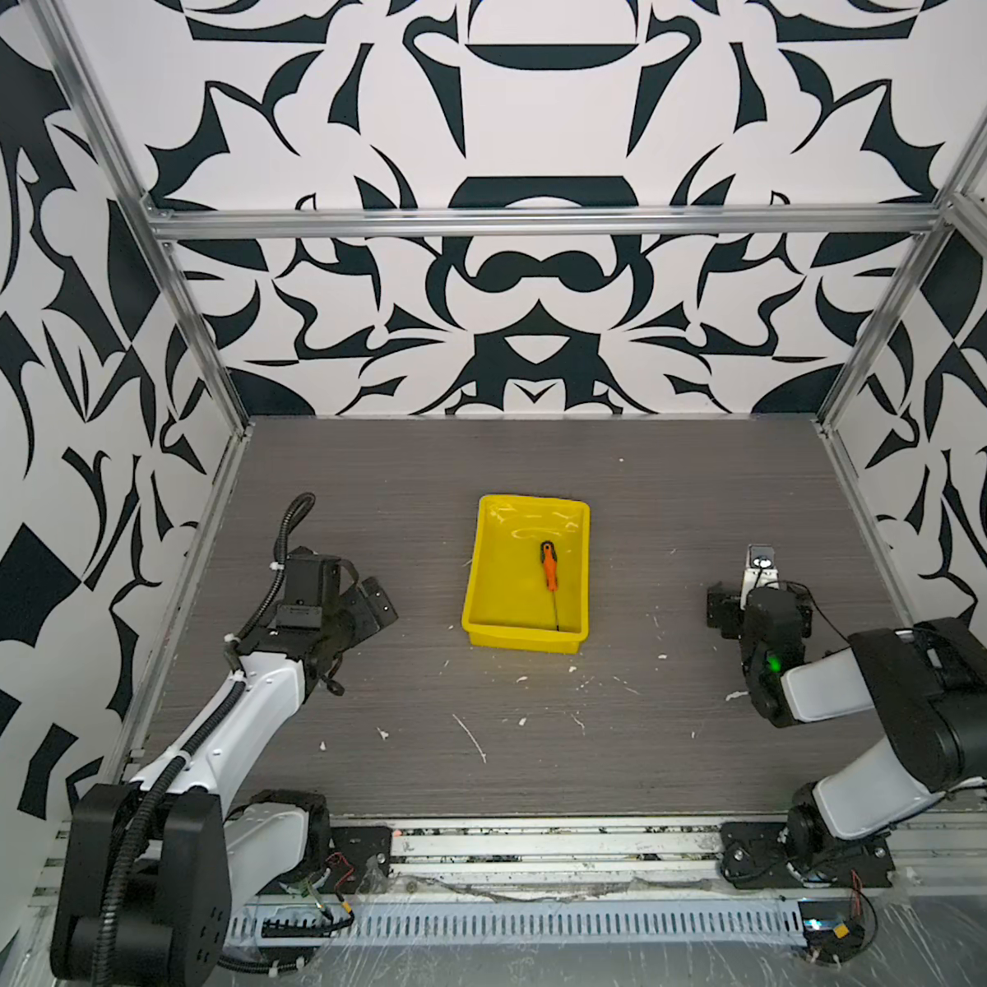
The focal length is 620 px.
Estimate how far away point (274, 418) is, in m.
1.27
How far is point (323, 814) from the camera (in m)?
0.68
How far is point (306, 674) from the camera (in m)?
0.61
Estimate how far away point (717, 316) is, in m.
1.12
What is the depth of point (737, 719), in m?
0.87
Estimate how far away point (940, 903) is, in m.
0.72
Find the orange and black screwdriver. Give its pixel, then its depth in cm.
(548, 553), 100.9 cm
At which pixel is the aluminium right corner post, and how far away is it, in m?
(916, 265), 0.996 m
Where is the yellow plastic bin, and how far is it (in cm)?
(507, 605), 98.9 cm
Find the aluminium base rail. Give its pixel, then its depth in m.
(955, 854), 0.766 m
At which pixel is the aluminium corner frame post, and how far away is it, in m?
(196, 331), 1.094 m
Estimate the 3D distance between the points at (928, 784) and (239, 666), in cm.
58.1
